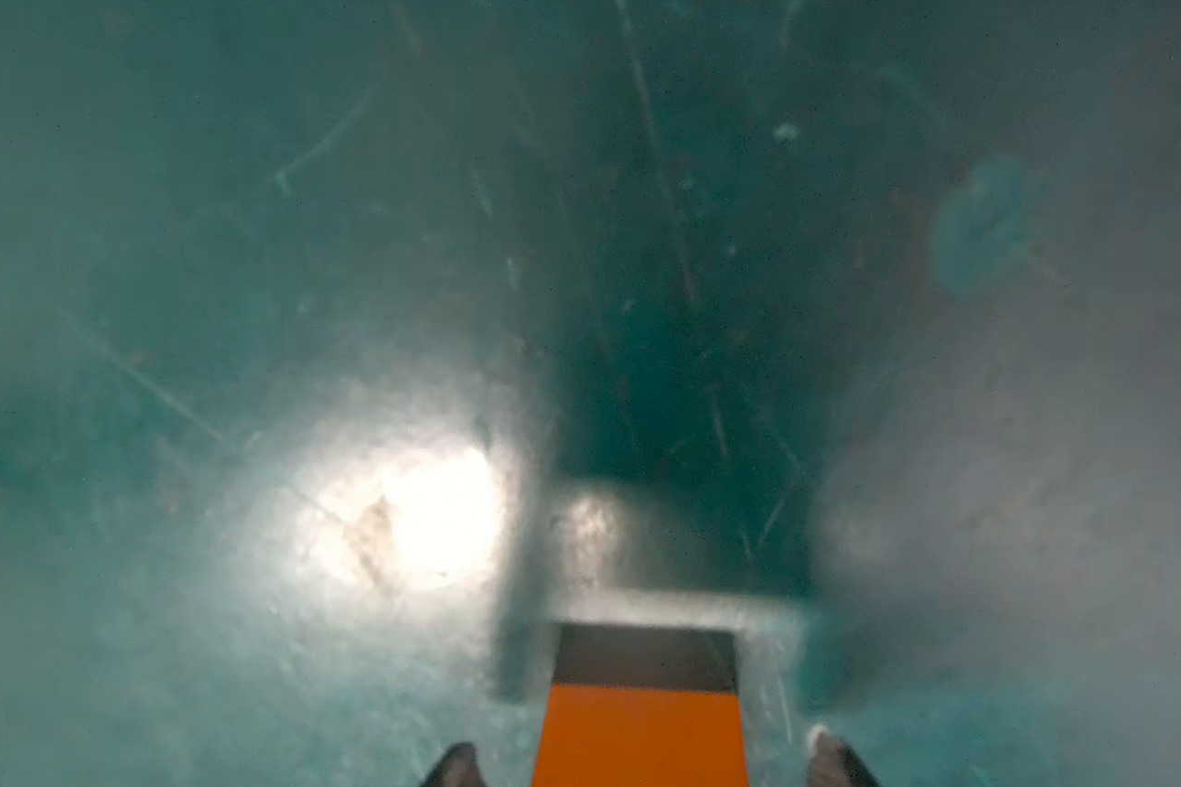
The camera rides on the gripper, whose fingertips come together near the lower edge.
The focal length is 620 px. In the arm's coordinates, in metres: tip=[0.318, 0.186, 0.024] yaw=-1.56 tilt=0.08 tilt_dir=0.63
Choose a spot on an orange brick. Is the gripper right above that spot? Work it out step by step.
Orange brick: at (636, 777)
Going straight down, the gripper lands at: (624, 786)
Offset right in the picture ≈ 0.002 m
Offset up in the picture ≈ 0.006 m
Picture right, in the arm's axes = (cos(yaw), sin(yaw)) = (cos(-1.56), sin(-1.56)) = (0.011, -1.000)
Picture up, in the arm's axes = (-sin(yaw), cos(yaw)) = (1.000, 0.011)
Move = offset right · picture right + offset up · picture up = 0.002 · (0.011, -1.000) + 0.006 · (1.000, 0.011) = (0.006, -0.002) m
Goal = tip + move = (0.318, 0.186) + (0.006, -0.002) = (0.324, 0.184) m
Length of the move = √(0.006² + (-0.002)²) = 0.006 m
Lined up (within 0.02 m)? 0.006 < 0.02, so yes
